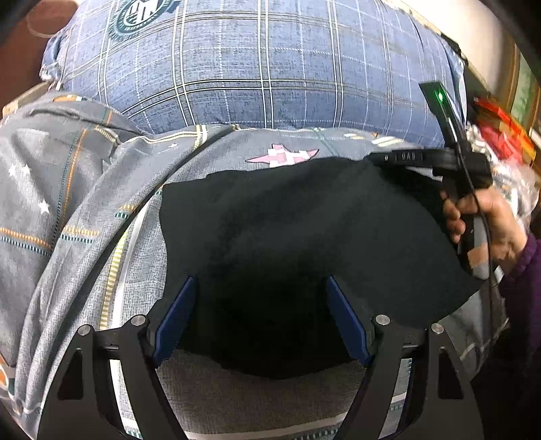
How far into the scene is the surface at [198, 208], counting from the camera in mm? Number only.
142
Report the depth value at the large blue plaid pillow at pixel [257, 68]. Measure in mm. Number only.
299
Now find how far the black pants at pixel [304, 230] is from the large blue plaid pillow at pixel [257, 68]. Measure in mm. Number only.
327
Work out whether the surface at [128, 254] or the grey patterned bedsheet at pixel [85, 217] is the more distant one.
grey patterned bedsheet at pixel [85, 217]
